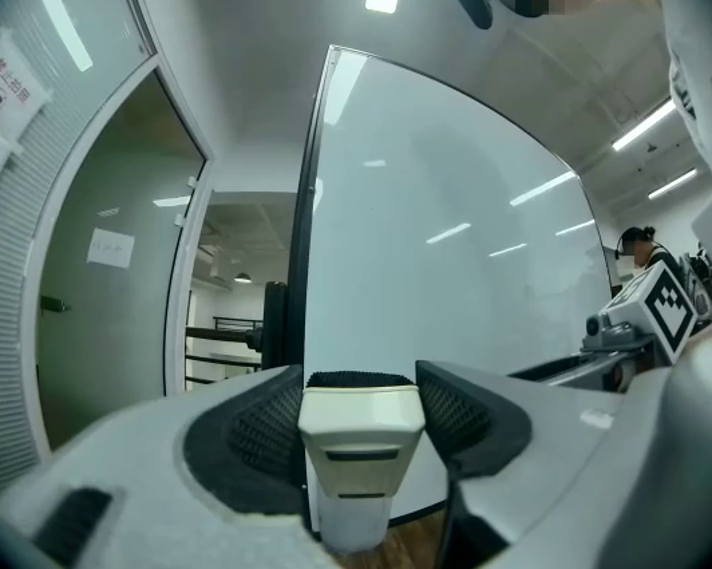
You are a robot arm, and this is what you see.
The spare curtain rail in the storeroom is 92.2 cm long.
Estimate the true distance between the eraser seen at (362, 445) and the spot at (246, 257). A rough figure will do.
4461 millimeters
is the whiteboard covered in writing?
No, it's blank
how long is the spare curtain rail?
The spare curtain rail is 92.2 cm long.
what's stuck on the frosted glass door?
A white paper sign
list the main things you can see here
A whiteboard, an eraser-like object held in the gripper, a glass door with a paper sign, ceiling lights, a cube with a black-and-white marker, and a person in the background.
